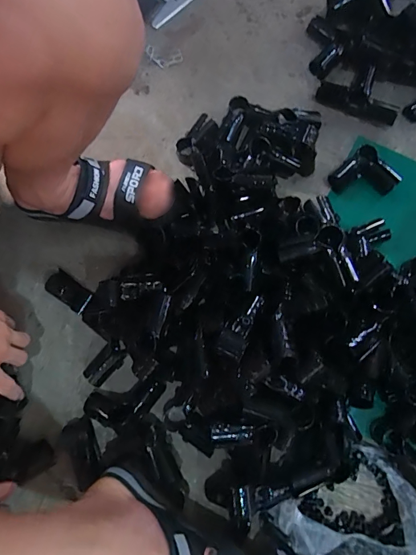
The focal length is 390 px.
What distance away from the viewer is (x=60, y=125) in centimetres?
29.7

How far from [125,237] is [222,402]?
280 millimetres

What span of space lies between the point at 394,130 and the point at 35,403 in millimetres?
683

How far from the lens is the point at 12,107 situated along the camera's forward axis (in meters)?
0.251

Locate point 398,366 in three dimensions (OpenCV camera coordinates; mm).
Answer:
(240, 111, 495)

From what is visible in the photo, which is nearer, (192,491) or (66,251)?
(192,491)

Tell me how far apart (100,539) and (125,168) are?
17.35 inches

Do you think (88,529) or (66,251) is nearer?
(88,529)

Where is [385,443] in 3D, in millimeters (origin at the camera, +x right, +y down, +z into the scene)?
(234, 217, 524)

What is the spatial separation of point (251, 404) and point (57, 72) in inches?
15.02

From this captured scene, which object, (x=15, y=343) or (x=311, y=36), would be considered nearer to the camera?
(x=15, y=343)

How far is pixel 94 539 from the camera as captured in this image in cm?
41.4

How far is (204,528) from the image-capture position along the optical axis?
504mm

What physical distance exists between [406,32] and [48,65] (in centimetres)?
62.0

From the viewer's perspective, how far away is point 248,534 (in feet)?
1.754

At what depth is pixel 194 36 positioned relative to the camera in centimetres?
66.6

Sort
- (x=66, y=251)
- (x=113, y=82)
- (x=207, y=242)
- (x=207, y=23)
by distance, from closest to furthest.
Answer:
(x=113, y=82), (x=207, y=242), (x=66, y=251), (x=207, y=23)

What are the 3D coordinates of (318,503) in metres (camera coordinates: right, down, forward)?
(0.145, 0.292, 0.530)

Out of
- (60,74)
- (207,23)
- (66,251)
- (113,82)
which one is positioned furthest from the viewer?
(207,23)

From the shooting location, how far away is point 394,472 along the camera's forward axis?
514 millimetres

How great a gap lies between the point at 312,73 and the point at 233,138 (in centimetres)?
17.8

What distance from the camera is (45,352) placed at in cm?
59.6

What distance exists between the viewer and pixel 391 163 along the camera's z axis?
595 millimetres
